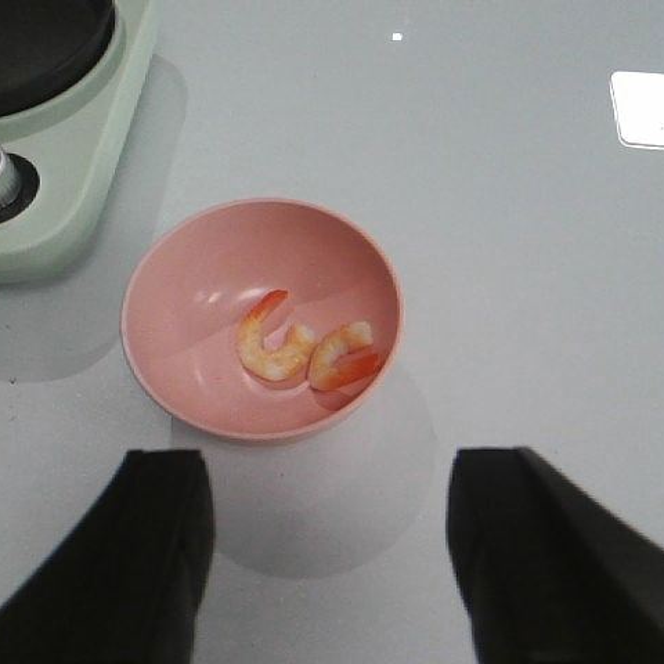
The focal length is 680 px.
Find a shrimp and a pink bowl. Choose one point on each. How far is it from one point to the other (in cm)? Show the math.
Shrimp: pixel (328, 374), depth ≈ 35.6 cm
Pink bowl: pixel (242, 249), depth ≈ 37.3 cm
Offset in the image plane ≈ 8.2 cm
Depth offset = 37.3 - 35.6 = 1.7 cm
Total distance = sqrt(offset in the image plane^2 + depth offset^2) = sqrt(8.2^2 + 1.7^2) = 8.4 cm
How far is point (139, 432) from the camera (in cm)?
36.0
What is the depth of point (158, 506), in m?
0.095
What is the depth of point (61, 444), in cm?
35.6
